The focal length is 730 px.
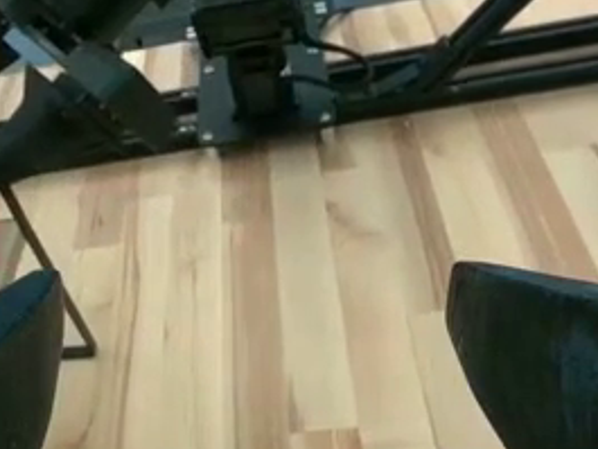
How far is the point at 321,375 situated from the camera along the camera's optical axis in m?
0.518

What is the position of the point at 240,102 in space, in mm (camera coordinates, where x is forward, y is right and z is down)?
(674, -56, -113)

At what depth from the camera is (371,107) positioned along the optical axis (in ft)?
2.264

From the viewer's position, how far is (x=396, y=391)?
1.652 feet

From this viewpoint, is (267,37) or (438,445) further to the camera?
(267,37)

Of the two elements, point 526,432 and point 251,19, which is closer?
point 526,432

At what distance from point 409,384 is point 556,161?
243mm

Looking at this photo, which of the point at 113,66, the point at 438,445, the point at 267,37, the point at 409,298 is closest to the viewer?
the point at 113,66

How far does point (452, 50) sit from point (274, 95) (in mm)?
162

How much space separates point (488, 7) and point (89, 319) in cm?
42.7

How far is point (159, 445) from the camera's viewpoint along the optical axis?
19.40 inches

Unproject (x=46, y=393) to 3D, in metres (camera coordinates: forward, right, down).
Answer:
(0.095, -0.034, 0.023)

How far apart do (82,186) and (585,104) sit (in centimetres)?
46.2

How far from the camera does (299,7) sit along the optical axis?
60.4 centimetres

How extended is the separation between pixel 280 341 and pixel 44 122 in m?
0.269

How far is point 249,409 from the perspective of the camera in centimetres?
50.5

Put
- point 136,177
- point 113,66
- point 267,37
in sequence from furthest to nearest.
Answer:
point 136,177 > point 267,37 > point 113,66

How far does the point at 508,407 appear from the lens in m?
0.096

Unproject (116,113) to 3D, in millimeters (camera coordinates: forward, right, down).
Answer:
(308, -80, -48)

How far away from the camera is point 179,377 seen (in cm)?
52.8

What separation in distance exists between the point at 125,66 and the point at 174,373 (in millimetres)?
283

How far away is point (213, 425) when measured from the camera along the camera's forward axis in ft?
1.640

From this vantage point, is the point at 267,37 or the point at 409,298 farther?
the point at 267,37
